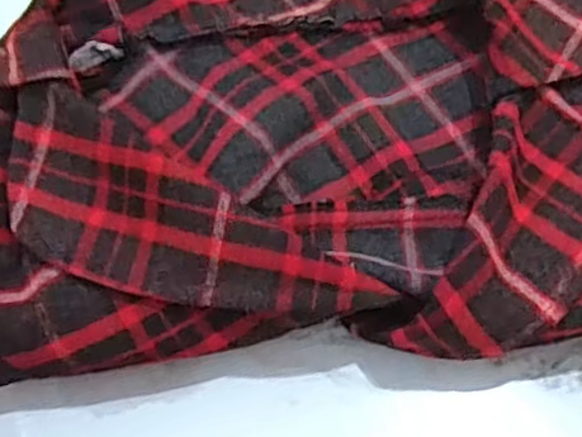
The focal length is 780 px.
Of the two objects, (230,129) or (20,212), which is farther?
(230,129)

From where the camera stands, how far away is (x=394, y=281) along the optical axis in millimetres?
358

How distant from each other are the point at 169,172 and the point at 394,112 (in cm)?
13.2

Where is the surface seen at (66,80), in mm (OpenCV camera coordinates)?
(-106, -65, 369)

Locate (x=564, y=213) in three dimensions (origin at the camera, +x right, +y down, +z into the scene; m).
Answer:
(0.129, -0.002, 0.374)

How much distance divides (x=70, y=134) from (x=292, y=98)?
11.2cm

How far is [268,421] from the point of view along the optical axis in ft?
1.22

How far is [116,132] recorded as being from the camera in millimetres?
354

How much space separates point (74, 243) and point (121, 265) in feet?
0.08

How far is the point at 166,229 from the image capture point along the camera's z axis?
35.3cm

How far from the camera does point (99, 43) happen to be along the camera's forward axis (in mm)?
404

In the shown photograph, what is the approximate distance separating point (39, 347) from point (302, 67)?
0.637 feet

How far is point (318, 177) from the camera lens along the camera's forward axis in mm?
397

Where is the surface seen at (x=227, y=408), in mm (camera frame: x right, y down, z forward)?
(-31, 93, 374)

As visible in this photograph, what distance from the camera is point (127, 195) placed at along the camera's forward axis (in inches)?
14.01

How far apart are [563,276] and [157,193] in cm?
18.9

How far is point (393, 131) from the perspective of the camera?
400mm

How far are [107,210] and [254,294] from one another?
8.0 centimetres

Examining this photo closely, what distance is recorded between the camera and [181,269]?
351 millimetres

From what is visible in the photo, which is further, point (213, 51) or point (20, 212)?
point (213, 51)
